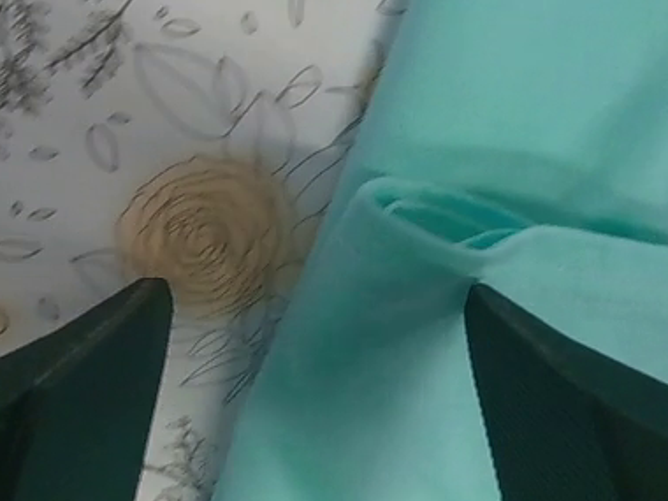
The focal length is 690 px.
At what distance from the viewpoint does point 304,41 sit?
14.5 cm

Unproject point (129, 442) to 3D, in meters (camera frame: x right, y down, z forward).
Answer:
(-0.035, 0.033, 0.120)

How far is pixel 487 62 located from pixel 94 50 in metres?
0.09

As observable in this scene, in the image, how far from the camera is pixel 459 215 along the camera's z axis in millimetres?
164

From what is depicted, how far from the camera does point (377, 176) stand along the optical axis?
6.06 inches

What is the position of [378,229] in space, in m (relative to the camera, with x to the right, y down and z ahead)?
(0.010, -0.005, 0.148)

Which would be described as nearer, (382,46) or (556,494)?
(556,494)

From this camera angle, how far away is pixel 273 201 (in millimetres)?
156

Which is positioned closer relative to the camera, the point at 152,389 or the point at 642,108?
the point at 152,389

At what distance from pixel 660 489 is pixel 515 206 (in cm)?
11.5

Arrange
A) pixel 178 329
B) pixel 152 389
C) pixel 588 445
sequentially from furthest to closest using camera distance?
pixel 178 329, pixel 152 389, pixel 588 445

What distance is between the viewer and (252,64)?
0.14 m

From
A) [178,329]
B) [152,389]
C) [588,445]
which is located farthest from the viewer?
[178,329]

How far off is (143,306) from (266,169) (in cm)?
4.3

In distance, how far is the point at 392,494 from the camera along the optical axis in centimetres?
17.4

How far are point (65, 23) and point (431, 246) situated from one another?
0.09 m

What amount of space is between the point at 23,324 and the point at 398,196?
8.6cm

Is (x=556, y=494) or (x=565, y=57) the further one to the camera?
(x=565, y=57)

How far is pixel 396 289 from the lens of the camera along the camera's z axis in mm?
153

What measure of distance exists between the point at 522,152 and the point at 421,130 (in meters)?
0.03

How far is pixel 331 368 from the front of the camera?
16.0 centimetres

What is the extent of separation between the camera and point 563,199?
17.6 cm

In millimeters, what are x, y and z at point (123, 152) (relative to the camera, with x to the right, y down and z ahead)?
(-43, -20, 140)
